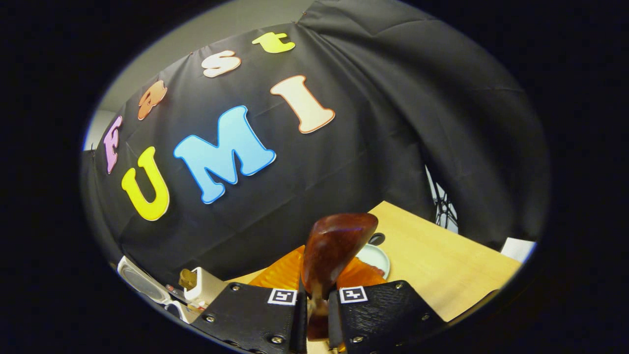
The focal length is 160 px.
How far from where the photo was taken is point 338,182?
2.040ft

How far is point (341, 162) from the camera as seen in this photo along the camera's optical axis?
615 mm

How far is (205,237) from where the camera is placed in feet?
1.643

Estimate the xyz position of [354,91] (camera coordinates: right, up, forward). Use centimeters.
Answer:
(17.3, 45.1, 59.8)

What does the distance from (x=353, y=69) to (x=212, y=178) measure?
0.826 m

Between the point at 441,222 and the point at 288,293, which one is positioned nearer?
the point at 288,293

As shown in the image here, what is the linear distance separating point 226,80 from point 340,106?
21.00 inches

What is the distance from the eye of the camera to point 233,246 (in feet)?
1.786

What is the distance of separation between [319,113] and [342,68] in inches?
12.99

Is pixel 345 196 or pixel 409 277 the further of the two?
pixel 345 196

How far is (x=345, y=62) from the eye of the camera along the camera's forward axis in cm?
56.5

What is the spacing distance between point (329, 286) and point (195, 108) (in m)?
0.753

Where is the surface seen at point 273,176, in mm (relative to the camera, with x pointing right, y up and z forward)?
(-156, 15, 573)

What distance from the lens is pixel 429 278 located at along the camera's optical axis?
0.203m

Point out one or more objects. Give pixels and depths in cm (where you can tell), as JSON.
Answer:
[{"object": "wooden spoon", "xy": [336, 246], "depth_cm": 5.9}, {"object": "wooden table", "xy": [442, 260]}]

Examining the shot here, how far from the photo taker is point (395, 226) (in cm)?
41.9

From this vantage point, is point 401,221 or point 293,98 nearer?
point 401,221

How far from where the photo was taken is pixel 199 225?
0.493 meters
